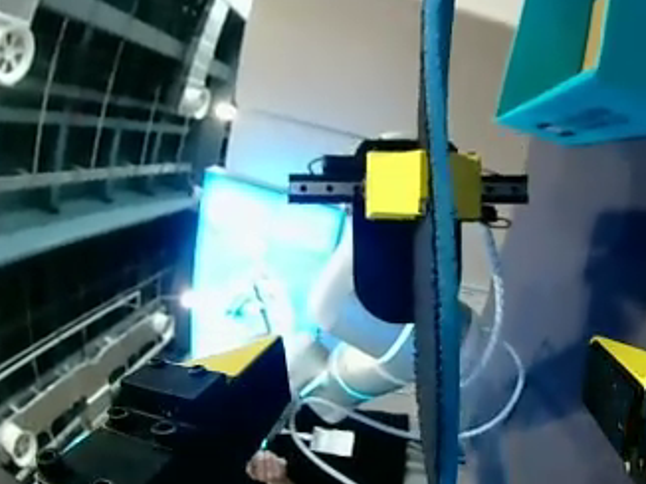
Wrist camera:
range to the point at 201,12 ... 572 centimetres
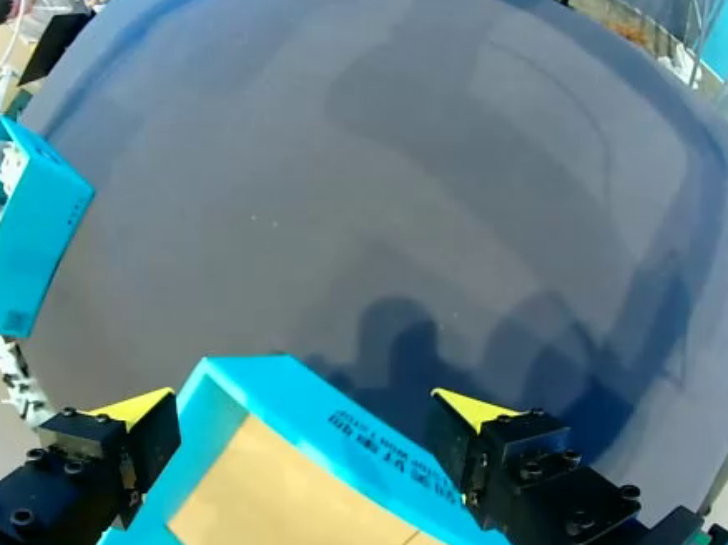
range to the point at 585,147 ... 33 centimetres
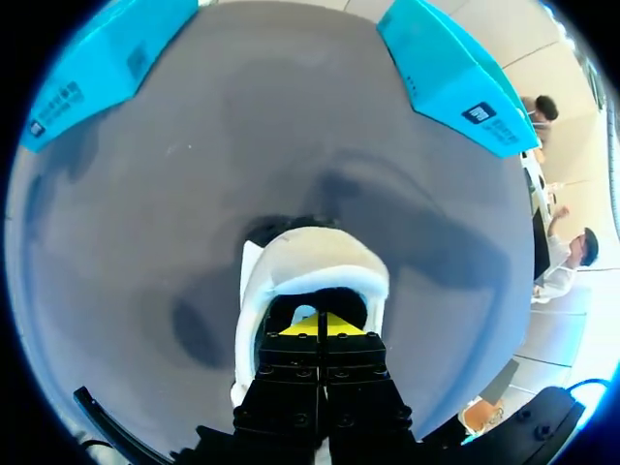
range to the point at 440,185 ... 25 centimetres
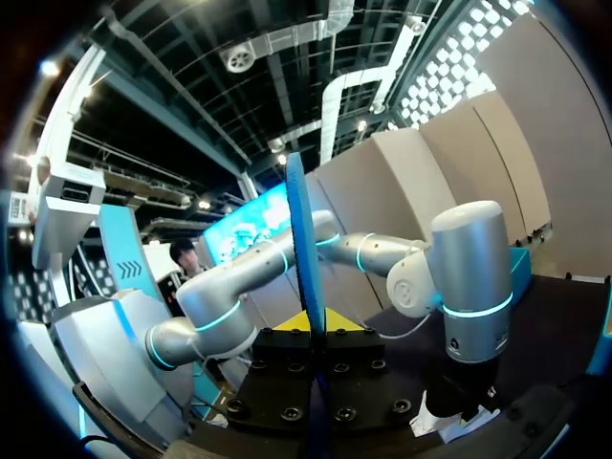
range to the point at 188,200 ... 605 centimetres
